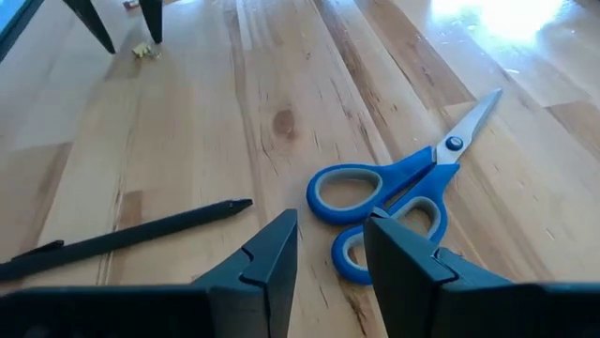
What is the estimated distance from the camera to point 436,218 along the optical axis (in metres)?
0.17

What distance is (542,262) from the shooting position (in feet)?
0.52

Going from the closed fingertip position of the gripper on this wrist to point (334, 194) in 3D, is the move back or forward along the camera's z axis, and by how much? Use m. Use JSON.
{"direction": "forward", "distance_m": 0.078}

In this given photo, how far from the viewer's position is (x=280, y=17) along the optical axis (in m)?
0.33

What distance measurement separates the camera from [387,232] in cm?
8.4

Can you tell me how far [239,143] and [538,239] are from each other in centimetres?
19.1

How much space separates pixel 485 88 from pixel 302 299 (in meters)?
0.22

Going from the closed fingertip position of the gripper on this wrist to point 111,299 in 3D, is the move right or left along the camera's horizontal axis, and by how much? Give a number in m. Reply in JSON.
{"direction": "left", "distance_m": 0.032}

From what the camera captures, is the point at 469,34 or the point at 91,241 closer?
the point at 91,241

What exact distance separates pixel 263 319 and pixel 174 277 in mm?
124

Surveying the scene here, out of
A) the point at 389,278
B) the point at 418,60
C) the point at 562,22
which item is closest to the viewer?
the point at 389,278

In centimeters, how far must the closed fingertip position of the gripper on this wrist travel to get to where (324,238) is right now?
6.4

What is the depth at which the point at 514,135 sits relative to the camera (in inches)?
8.50

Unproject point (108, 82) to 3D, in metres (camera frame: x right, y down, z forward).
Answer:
(-0.173, -0.077, 0.263)

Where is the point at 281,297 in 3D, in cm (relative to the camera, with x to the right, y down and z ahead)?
(-0.6, 2.9, 7.0)

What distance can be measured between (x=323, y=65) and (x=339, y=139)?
9.1 centimetres

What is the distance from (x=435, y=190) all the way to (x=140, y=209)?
177 millimetres

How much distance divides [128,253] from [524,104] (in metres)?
0.29

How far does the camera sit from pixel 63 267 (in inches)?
6.39

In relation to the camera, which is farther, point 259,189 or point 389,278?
point 259,189

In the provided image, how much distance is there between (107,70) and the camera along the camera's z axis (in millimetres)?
274

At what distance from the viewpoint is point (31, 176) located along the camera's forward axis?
0.20 m

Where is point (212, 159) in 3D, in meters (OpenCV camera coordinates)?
(-0.064, -0.008, 0.208)

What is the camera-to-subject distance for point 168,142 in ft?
0.71

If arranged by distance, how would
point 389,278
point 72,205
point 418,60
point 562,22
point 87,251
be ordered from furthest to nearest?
point 562,22 → point 418,60 → point 72,205 → point 87,251 → point 389,278

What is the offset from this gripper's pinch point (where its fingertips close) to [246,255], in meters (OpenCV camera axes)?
(-0.024, 0.001, -0.040)

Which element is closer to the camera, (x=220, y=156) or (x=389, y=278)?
(x=389, y=278)
